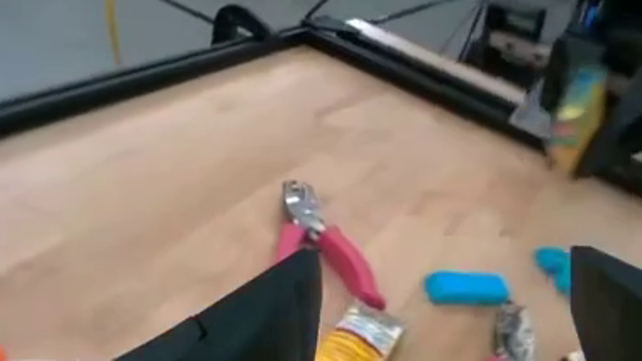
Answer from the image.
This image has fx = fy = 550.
What's the camera depth reading for the spot at (x=500, y=266)? (in inches)
16.1 in
Estimate how far the spot at (x=19, y=83) lies from the spot at (x=122, y=238) in the physical scene. (in inches)
81.6 in
depth from camera for the spot at (x=390, y=324)
(in inches)
12.6 in
Next, the distance between the spot at (x=500, y=266) and the spot at (x=381, y=204). (in inches)
4.2 in
What depth does the camera see the spot at (x=381, y=204) at? (in inches)
17.6 in
